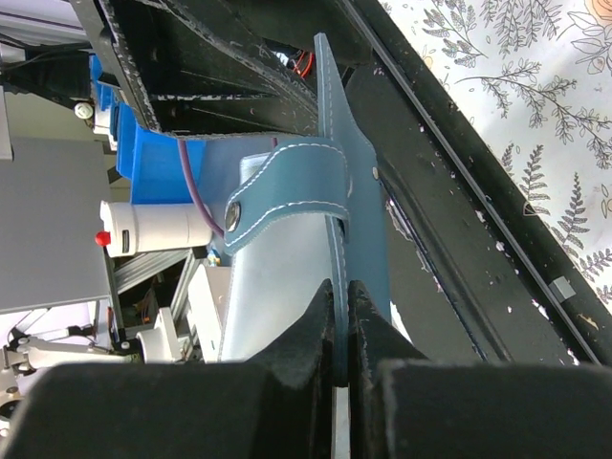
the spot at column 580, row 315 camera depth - 23.4 cm
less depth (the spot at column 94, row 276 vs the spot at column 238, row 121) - the spot at column 238, row 121
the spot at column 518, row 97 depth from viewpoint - 25.5 cm
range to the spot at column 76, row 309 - 275.6 cm
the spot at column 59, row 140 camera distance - 255.5 cm
